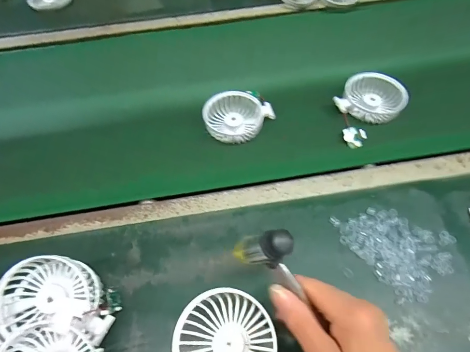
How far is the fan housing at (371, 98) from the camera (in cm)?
49.8
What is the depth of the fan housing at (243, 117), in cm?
48.6
